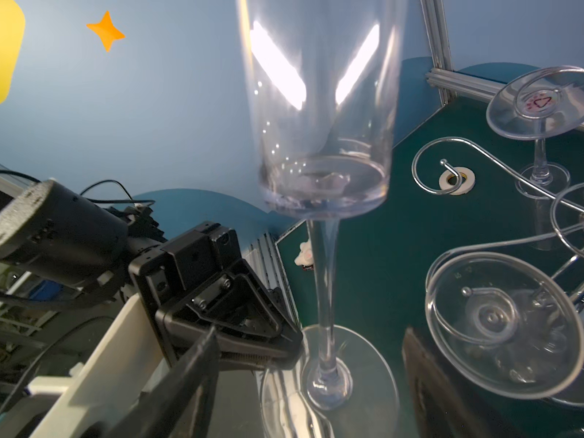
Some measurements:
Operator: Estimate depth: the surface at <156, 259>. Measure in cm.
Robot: 16.7cm.
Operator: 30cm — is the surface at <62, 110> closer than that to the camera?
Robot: No.
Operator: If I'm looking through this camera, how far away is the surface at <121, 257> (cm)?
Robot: 20.3cm.
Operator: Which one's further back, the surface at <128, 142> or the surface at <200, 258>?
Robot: The surface at <128, 142>.
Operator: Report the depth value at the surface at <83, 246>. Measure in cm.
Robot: 18.3cm.
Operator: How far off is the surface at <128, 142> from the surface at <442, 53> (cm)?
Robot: 86.5cm.
